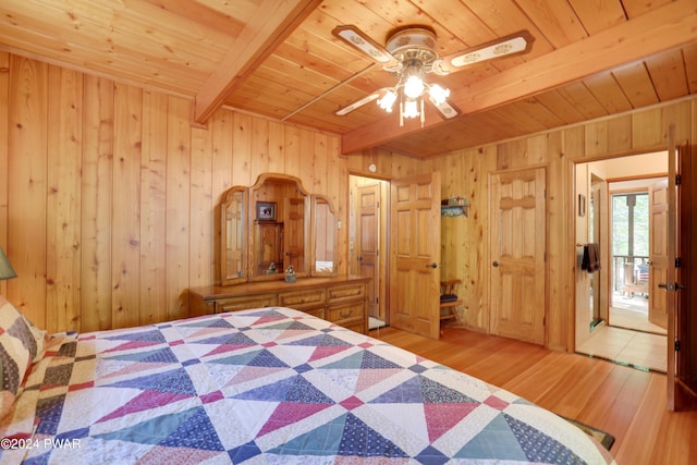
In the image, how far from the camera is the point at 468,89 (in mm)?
2480

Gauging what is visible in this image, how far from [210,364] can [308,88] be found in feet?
7.23

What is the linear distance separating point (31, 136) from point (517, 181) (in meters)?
4.53

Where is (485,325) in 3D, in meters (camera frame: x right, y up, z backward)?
(1.78, -1.21, -4.07)

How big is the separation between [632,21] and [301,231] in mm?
2860

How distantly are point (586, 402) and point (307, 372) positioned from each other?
2.43 meters

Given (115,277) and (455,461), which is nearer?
(455,461)

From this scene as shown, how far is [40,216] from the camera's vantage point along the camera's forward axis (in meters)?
2.09

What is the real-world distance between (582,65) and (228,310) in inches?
116

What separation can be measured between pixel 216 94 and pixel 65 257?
5.12ft

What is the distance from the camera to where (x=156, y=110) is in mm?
2537

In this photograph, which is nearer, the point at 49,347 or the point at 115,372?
the point at 115,372

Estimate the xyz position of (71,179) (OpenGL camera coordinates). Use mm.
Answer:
(-1957, 377, -2199)

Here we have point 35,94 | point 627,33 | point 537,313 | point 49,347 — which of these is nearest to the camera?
point 49,347

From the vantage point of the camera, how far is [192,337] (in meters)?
1.53

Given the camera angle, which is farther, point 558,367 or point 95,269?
point 558,367

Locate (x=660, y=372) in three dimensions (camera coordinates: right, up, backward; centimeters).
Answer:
(282, -127, -281)

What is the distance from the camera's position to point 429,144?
4.07 metres

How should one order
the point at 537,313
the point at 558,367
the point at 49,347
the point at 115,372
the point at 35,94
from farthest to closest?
the point at 537,313, the point at 558,367, the point at 35,94, the point at 49,347, the point at 115,372

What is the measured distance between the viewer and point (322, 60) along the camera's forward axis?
7.10 feet

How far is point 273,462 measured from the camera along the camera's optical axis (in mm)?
714

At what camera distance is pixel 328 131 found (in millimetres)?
3600

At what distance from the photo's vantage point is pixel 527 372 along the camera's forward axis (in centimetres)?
289
